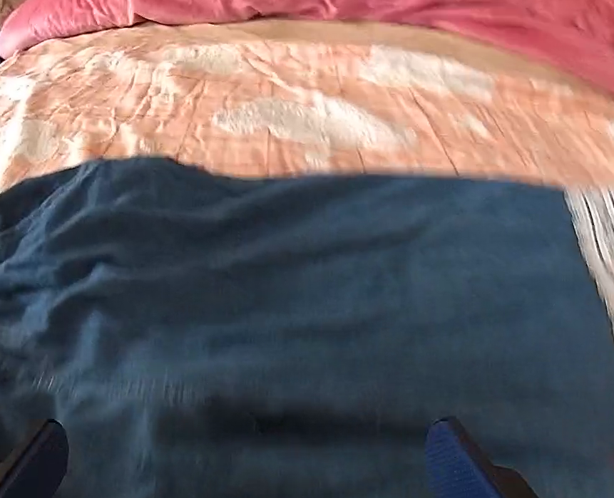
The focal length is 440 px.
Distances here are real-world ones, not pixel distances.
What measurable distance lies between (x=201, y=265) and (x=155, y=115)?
0.799 feet

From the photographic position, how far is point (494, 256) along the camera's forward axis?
26.4 cm

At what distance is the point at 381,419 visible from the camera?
175 millimetres

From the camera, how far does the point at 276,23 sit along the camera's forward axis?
2.173 feet

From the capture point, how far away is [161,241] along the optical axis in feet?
0.797

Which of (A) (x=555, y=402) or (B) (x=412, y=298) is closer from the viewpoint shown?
(A) (x=555, y=402)

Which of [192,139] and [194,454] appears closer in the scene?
[194,454]

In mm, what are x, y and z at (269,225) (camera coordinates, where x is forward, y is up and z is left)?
(275, 15, 23)

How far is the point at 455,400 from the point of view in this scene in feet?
0.612

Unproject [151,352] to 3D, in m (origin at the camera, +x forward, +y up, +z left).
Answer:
(0.192, -0.048, 0.072)

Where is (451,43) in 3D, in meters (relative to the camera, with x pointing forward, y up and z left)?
(0.587, 0.312, -0.225)

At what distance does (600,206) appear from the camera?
0.995 feet

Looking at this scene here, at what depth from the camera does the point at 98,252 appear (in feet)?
0.738

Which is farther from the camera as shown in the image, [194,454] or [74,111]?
[74,111]

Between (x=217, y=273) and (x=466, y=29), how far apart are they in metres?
0.612

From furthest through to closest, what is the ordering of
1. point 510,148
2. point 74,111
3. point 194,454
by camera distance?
point 74,111 → point 510,148 → point 194,454

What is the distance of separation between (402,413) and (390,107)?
1.022ft

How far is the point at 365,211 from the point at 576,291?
152mm

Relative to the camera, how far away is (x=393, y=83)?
0.447m

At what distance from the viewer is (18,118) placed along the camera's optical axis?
417 mm

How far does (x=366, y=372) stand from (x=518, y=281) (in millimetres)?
124

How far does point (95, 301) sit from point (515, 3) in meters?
0.725

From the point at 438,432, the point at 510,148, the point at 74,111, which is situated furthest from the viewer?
the point at 74,111
